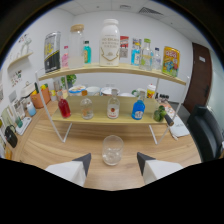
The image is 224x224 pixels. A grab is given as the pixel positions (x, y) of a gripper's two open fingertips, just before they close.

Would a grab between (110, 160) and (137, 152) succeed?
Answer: No

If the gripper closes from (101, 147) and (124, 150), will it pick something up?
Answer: Yes

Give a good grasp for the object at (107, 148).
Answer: [[99, 146], [125, 149]]

